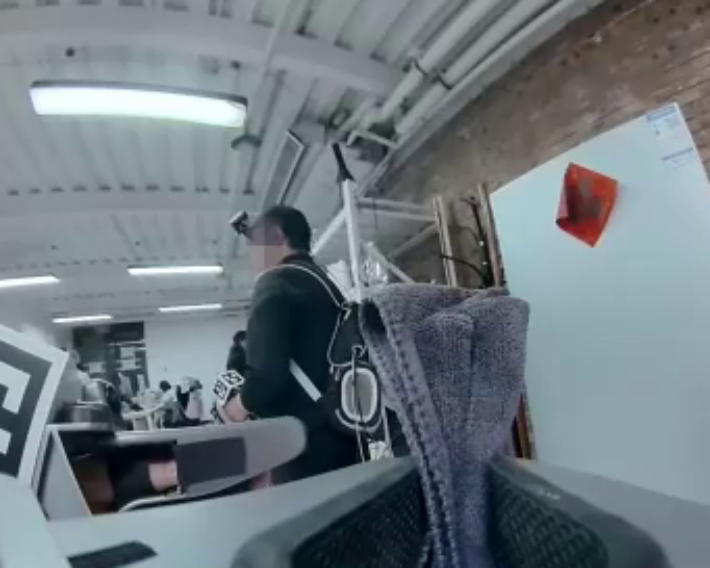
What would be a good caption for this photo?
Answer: A gripper holds up a cloth while a person with a backpack stands nearby in a bright workspace.
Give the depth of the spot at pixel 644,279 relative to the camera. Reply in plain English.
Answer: Around 43.4 centimeters.
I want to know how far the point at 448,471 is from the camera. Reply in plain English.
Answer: Its depth is about 8.7 centimeters.
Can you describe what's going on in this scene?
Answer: A person in dark clothes with a backpack and a head-mounted device stands in a bright workspace with a white ceiling and strip lights. In the foreground, dark gripper jaws hold a bunched grey-purple cloth. A large pale panel with a red-orange piece stuck on it stands on the right, in front of a brick wall.
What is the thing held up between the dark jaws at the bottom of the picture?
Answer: A bunched grey-purple cloth
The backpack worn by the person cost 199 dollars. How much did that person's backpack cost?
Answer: 199 dollars
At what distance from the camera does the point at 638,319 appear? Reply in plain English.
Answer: The camera is 44.4 centimeters from the point at 638,319.
